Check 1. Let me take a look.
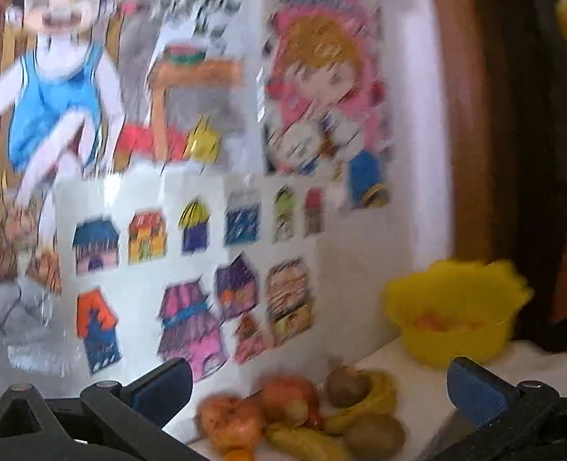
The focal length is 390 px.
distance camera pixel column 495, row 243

0.607 m

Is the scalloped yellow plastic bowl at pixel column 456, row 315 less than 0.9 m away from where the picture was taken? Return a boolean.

true

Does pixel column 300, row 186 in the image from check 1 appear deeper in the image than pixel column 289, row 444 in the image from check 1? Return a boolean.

true

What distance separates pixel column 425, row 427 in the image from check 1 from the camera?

0.391 m

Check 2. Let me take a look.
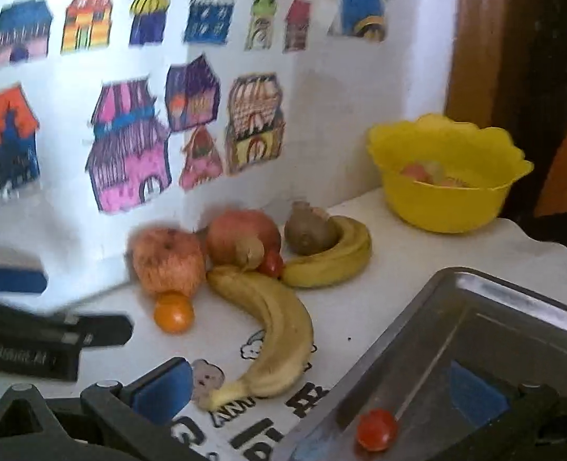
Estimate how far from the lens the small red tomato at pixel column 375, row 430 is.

0.203 m

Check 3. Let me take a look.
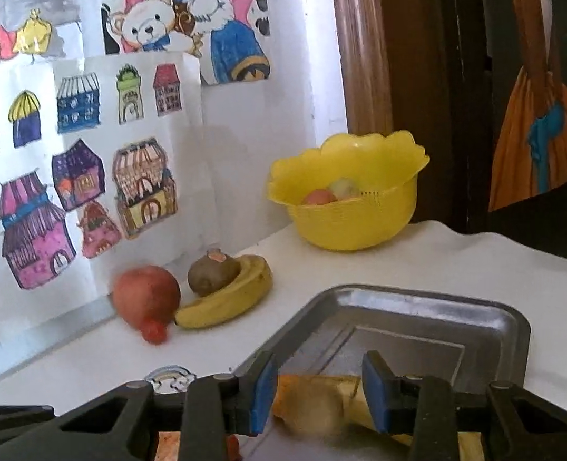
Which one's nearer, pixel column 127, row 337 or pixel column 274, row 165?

pixel column 127, row 337

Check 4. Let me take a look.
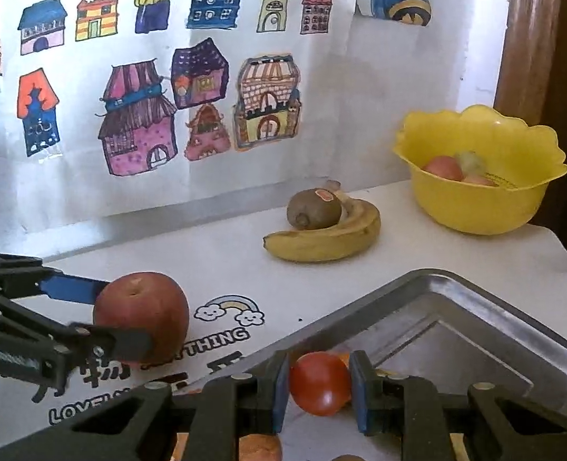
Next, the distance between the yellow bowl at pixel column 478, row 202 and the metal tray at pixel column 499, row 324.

0.138 m

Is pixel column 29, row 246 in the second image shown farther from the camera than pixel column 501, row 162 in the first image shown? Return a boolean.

false

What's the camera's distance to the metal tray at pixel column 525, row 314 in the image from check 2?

0.324 m

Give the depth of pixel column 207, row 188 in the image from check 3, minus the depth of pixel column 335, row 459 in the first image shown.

0.187 m

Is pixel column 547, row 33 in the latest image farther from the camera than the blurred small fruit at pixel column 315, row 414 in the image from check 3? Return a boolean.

true

